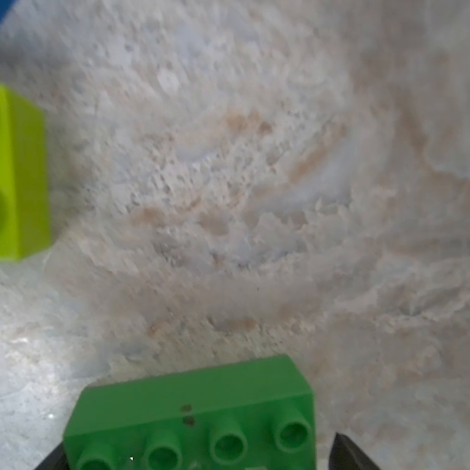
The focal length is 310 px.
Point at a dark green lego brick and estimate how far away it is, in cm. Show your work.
Location: (182, 446)
Opposite edges: (71, 469), (314, 428)
Size in the image = √((314 − 71)² + (469 − 428)²) = 246 px
Actual size ≈ 6.0 cm
Distance from the camera = focal length × actual size ÷ size in the image = 310 × 6.0 ÷ 246 = 7.6 cm
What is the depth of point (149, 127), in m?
0.09
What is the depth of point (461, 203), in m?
0.10
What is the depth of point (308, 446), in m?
0.08
